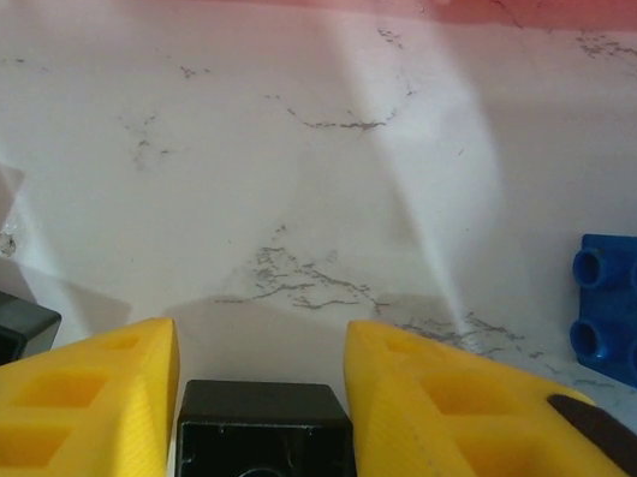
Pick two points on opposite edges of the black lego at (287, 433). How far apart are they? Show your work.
Physical size ≈ 3.2 cm
Edge pixels: (177, 433), (351, 433)
Size in the image = 351 − 177 = 174 px
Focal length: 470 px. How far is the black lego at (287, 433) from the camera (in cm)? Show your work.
Distance = focal length × physical size / size in the image = 470 × 3.2 / 174 = 8.6 cm
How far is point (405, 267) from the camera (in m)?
0.110
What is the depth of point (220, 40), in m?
0.109
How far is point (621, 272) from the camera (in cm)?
10.0
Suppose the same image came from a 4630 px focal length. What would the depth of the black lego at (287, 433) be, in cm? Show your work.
Distance = focal length × physical size / size in the image = 4630 × 3.2 / 174 = 85.1 cm
